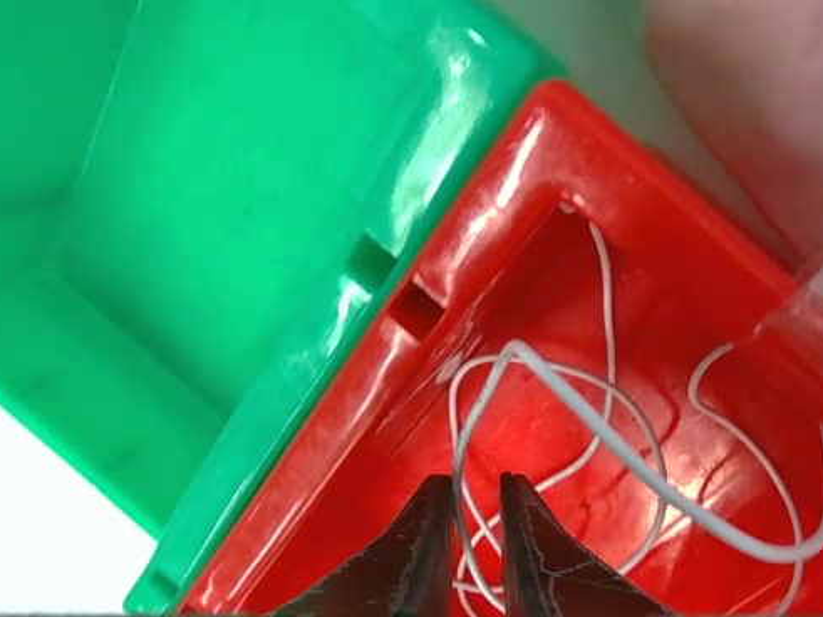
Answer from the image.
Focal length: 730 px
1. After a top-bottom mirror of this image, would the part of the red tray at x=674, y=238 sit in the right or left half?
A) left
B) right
B
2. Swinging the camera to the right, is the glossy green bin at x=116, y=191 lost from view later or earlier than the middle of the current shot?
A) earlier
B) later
A
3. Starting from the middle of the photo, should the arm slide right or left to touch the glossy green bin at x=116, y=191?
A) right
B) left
B
